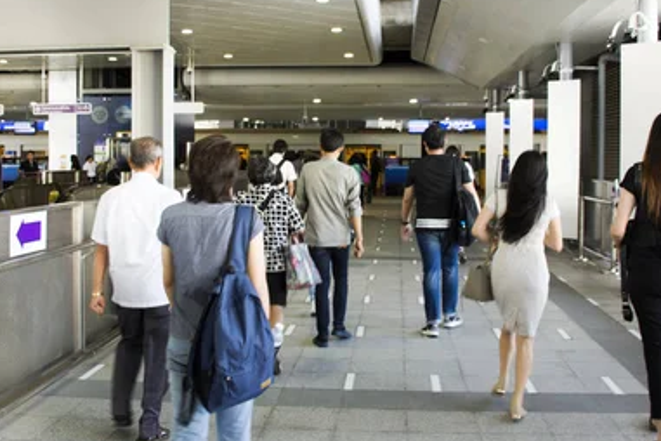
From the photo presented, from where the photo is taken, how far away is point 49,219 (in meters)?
5.13

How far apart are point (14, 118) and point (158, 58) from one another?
27.5 m

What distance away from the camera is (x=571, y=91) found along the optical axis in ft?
35.8

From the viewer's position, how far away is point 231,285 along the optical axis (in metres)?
2.61

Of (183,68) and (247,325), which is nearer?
(247,325)

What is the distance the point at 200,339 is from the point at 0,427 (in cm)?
217

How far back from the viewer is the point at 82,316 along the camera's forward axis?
5.60m

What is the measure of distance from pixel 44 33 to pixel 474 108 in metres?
25.2

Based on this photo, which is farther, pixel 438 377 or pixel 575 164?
pixel 575 164

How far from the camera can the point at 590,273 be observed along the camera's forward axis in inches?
393

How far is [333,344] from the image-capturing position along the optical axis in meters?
6.05

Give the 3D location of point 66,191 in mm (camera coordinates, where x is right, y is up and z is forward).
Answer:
(-5042, 552, 14015)

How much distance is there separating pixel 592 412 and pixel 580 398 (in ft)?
0.81

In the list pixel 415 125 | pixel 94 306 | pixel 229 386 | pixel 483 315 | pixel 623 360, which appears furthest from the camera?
pixel 415 125

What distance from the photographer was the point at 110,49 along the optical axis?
777cm

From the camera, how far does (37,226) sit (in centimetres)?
492

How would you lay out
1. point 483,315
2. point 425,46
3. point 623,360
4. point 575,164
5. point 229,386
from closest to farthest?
1. point 229,386
2. point 623,360
3. point 483,315
4. point 575,164
5. point 425,46

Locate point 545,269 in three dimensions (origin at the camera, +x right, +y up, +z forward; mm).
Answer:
(1215, -277, 4180)

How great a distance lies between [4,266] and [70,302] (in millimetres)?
1091

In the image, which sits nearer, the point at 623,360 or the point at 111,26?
the point at 623,360

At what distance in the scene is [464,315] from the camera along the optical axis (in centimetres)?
712

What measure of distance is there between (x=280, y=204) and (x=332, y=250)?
4.45ft

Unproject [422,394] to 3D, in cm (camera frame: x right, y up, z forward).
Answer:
(59, -111, 476)
